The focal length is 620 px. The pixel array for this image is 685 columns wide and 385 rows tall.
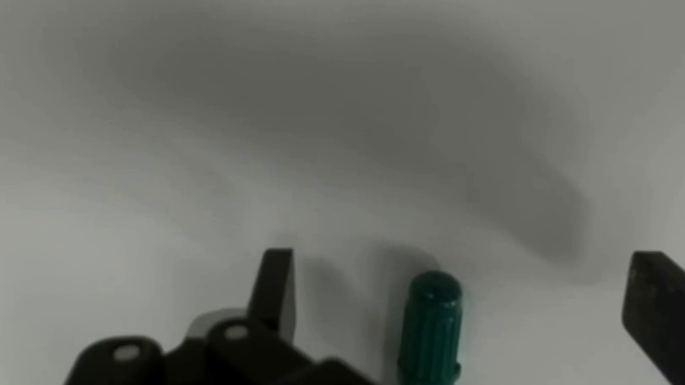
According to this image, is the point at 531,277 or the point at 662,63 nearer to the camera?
the point at 662,63

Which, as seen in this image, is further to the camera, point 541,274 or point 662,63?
point 541,274

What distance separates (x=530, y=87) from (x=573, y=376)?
0.09 m

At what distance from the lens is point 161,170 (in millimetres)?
168

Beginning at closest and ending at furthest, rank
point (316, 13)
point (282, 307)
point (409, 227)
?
point (282, 307)
point (316, 13)
point (409, 227)

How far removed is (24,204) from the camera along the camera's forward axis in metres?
0.17

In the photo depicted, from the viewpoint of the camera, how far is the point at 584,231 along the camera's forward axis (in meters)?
0.17

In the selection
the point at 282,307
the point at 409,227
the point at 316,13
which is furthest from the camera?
the point at 409,227

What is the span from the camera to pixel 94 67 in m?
0.16

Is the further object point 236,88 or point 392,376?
point 392,376

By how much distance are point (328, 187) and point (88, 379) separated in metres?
0.08

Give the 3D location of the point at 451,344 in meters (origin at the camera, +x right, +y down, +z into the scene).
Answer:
(0.030, 0.042, 0.172)

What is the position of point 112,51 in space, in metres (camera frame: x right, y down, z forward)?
(-0.058, -0.035, 0.157)

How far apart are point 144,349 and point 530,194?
0.11 m

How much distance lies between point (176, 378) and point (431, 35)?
0.323 ft

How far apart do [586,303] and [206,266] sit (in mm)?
112

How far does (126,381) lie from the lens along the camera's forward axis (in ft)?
0.33

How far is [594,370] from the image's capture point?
0.625ft

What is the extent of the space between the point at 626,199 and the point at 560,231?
19 millimetres

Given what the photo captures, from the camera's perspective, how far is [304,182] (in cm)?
16.9

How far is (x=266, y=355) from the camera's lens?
0.355 feet

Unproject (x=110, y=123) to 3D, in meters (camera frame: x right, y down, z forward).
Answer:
(-0.061, -0.018, 0.164)

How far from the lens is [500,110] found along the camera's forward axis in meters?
0.16
